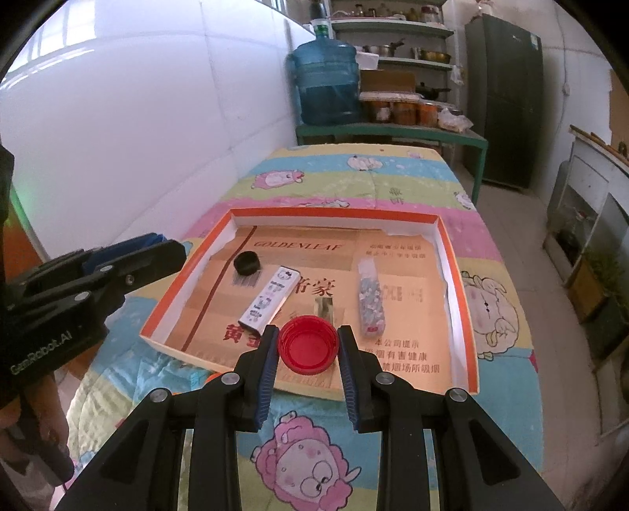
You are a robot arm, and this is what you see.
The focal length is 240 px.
If I'm looking through this camera, how far away is the point at (174, 111)? Reply in plain English. Answer: Around 312 millimetres.
If I'm looking through this camera, how far away is the point at (373, 369)? Reply in plain English. Answer: Around 87 millimetres.
If I'm looking through this camera, how far away is the point at (250, 190)? Reply in plain English. Answer: Around 471 millimetres.
If I'm looking through this camera, how far away is the point at (275, 474)? Reply in plain English. Answer: Around 129 millimetres.
If I'm looking through this camera, how far away is the point at (149, 337)? Reply in plain English. Answer: Around 201 millimetres.
If I'm looking through this camera, how far away is the point at (268, 112)? Reply in plain English. Answer: Around 644 millimetres.
For this image, is the point at (245, 155) less than 310 millimetres away from the camera? True or false? Answer: False
